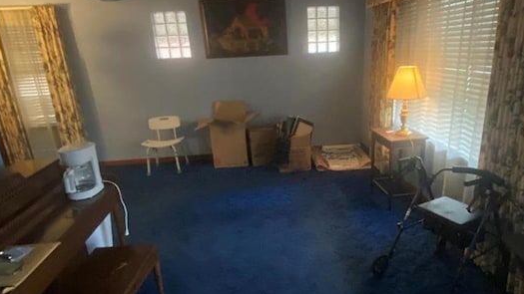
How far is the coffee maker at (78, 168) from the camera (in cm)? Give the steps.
Edges: (75, 143), (87, 199)
Physical span: about 34.5 cm
Apparent span = sqrt((87 - 75)^2 + (199 - 143)^2) = 57 px
Focal length: about 330 px
Depth = focal length * physical span / apparent span = 330 * 34.5 / 57 = 199.7 cm
